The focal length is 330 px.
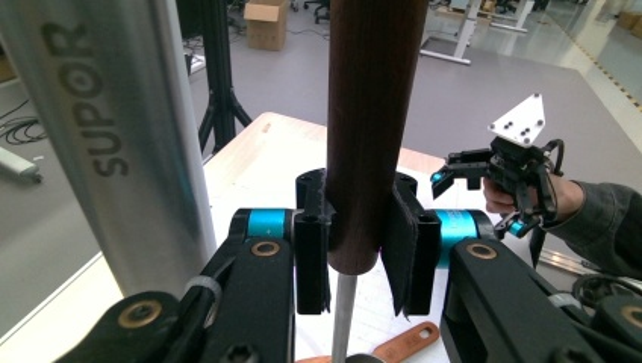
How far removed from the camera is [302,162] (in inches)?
25.47

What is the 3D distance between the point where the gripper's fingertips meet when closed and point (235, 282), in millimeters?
61

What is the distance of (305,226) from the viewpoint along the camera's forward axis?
3.04 inches

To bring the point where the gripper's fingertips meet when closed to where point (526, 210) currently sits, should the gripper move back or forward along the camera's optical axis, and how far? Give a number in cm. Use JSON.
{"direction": "forward", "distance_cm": 25.0}

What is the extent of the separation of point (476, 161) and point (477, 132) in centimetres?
184.8

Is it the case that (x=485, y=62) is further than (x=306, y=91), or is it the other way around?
(x=485, y=62)

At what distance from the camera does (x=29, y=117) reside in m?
1.739

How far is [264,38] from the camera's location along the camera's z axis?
2.808 meters

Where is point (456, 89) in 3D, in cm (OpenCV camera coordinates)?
(106.6, -72.3, 258.6)

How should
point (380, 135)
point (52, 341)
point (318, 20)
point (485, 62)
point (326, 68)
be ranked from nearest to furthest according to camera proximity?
point (380, 135) < point (52, 341) < point (326, 68) < point (485, 62) < point (318, 20)

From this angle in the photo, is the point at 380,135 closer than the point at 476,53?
Yes

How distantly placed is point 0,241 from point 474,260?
159.8 centimetres

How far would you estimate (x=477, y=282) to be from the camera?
61 mm

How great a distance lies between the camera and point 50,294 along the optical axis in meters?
1.026

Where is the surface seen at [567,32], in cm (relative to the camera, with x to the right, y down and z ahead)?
(341.4, -207.2, 452.9)

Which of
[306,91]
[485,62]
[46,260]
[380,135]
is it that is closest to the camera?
[380,135]

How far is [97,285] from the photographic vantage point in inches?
16.36

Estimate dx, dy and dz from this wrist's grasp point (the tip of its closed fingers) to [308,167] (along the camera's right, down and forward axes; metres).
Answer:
(-0.035, -0.035, 0.523)

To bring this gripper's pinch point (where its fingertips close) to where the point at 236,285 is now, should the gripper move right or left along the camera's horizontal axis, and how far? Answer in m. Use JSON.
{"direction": "left", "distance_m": 0.025}

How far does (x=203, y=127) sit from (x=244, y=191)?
1.000 metres

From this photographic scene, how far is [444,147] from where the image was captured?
6.247ft

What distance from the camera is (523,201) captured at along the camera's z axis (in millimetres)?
372

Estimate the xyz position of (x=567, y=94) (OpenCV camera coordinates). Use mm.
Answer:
(2105, -746, 2793)

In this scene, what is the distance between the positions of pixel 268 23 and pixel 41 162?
1930mm

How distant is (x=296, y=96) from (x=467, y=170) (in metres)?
1.919

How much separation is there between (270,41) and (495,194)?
9.097 ft
